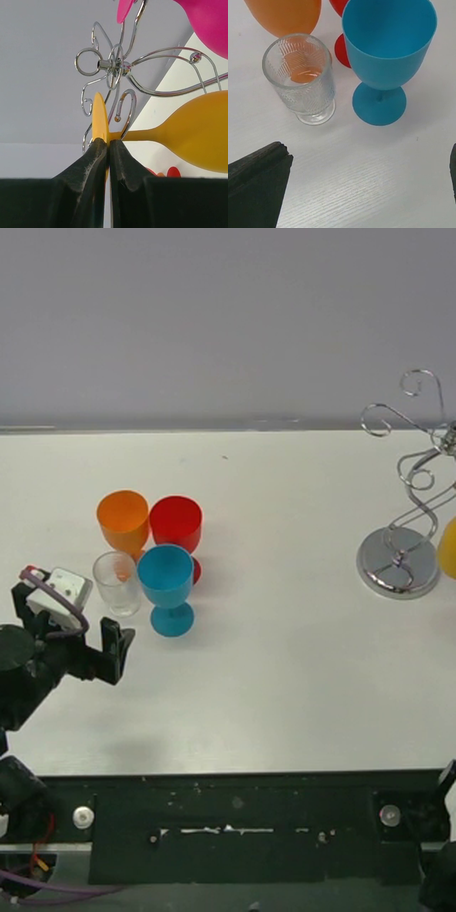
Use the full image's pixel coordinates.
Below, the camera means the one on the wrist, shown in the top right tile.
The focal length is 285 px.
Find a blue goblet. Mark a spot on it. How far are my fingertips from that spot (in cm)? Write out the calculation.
Where the fingertips would meet: at (368, 146), depth ~ 14.9 cm
Blue goblet: at (388, 33), depth ~ 30.5 cm
Ahead = object depth - fingertip depth = 30.5 - 14.9 = 15.6 cm
Right of the fingertips ~ 1.7 cm
Down from the fingertips ~ -10.4 cm
Total distance = sqrt(ahead**2 + right**2 + down**2) = sqrt(15.6**2 + 1.7**2 + (-10.4)**2) = 18.8 cm
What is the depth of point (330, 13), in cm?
45.6
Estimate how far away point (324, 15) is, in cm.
45.4
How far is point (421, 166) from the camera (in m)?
0.36
